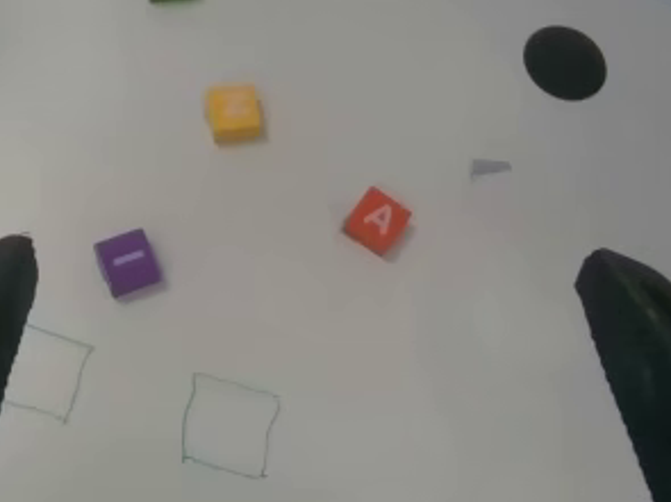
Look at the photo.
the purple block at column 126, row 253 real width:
3 centimetres
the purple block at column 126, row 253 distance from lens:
42 centimetres
